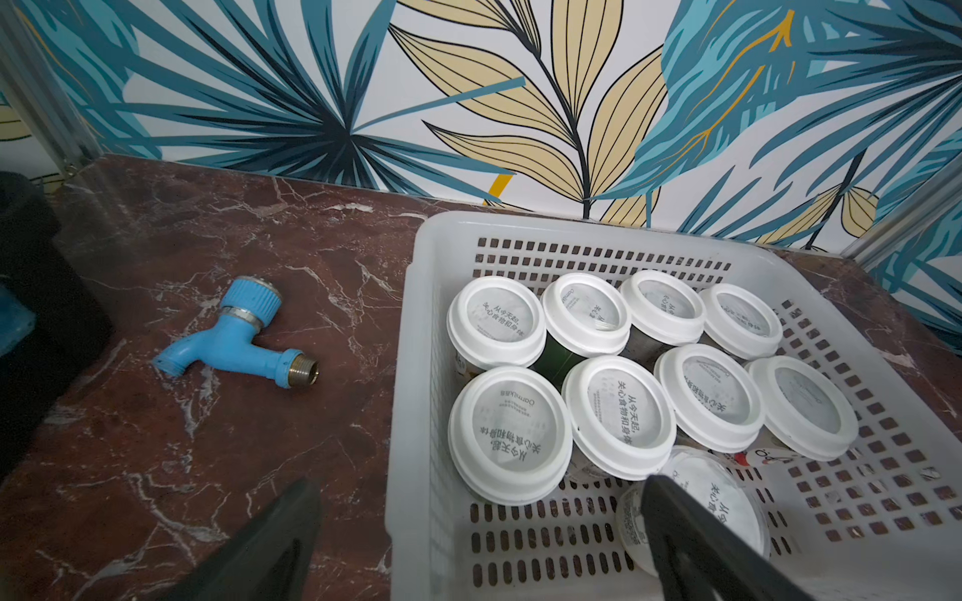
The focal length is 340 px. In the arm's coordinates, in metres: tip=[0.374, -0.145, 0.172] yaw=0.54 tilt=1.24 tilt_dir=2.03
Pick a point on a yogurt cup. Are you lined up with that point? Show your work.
Yogurt cup: at (509, 424)
Spot straight below the gripper: (442, 543)
Gap right in the image: about 0.037 m
Gap up in the image: about 0.057 m
Image right, in the arm's axes = (cos(yaw), sin(yaw)) = (cos(0.54), sin(0.54)) = (0.858, 0.514)
Image up, in the arm's axes = (-sin(yaw), cos(yaw)) = (-0.514, 0.858)
Move = gap right * image right + gap up * image up = 0.037 * (0.858, 0.514) + 0.057 * (-0.514, 0.858) = (0.002, 0.068) m
Goal = tip + move = (0.374, -0.145) + (0.002, 0.068) = (0.376, -0.077) m
Distance to move = sqrt(0.002^2 + 0.068^2) = 0.068 m
Lined up (within 0.02 m)? 0.068 >= 0.02, so no
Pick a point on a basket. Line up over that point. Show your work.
Basket: at (863, 514)
Spot straight below the gripper: (442, 543)
Gap right in the image: about 0.306 m
Gap up in the image: about 0.031 m
Image right, in the arm's axes = (cos(yaw), sin(yaw)) = (cos(0.54), sin(0.54)) = (0.858, 0.514)
Image up, in the arm's axes = (-sin(yaw), cos(yaw)) = (-0.514, 0.858)
Move = gap right * image right + gap up * image up = 0.306 * (0.858, 0.514) + 0.031 * (-0.514, 0.858) = (0.247, 0.184) m
Goal = tip + move = (0.374, -0.145) + (0.247, 0.184) = (0.621, 0.039) m
Distance to move = sqrt(0.247^2 + 0.184^2) = 0.308 m
Already lined up (within 0.02 m)? 0.308 >= 0.02, so no
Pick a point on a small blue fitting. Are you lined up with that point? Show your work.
Small blue fitting: at (222, 347)
Spot straight below the gripper: (442, 543)
Gap right in the image: about -0.163 m
Gap up in the image: about 0.120 m
Image right, in the arm's axes = (cos(yaw), sin(yaw)) = (cos(0.54), sin(0.54)) = (0.858, 0.514)
Image up, in the arm's axes = (-sin(yaw), cos(yaw)) = (-0.514, 0.858)
Move = gap right * image right + gap up * image up = -0.163 * (0.858, 0.514) + 0.120 * (-0.514, 0.858) = (-0.202, 0.019) m
Goal = tip + move = (0.374, -0.145) + (-0.202, 0.019) = (0.172, -0.126) m
Distance to move = sqrt((-0.202)^2 + 0.019^2) = 0.203 m
Lined up (within 0.02 m)? 0.203 >= 0.02, so no
